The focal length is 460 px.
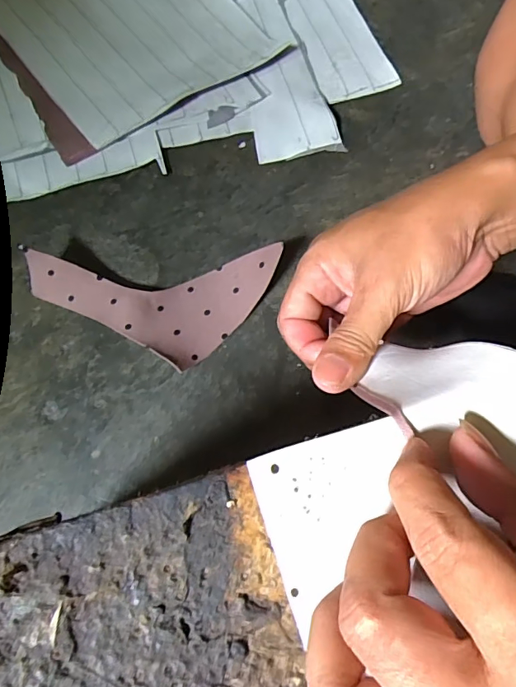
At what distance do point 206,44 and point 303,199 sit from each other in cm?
19.8

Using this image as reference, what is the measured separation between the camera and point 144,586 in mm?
174

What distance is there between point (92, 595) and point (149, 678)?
0.04 m

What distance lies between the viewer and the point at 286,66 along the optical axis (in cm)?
45.1

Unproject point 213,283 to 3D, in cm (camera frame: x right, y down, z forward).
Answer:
(-3.8, -5.1, 39.2)

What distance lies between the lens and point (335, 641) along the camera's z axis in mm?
139

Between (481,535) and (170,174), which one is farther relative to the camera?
(170,174)

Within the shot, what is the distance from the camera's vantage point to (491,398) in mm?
188

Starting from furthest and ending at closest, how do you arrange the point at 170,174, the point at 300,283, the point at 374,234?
the point at 170,174, the point at 300,283, the point at 374,234

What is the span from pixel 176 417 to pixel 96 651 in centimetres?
20.1

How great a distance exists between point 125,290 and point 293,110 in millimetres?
232

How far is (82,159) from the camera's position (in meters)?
0.43

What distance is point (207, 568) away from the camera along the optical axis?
175 millimetres

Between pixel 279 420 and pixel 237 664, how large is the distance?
0.660 feet

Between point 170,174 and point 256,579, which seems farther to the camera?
point 170,174

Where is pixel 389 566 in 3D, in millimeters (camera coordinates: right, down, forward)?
(41, 69, 141)

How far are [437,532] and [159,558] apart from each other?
10.3 centimetres

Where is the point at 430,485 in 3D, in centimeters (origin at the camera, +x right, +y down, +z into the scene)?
(5.5, 4.6, 14.7)

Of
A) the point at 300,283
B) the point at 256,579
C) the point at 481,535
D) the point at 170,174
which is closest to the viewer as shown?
the point at 481,535

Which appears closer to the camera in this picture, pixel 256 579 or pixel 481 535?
pixel 481 535

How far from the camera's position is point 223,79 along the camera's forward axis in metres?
0.44

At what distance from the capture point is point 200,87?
43.4cm

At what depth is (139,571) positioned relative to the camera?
17.5 centimetres
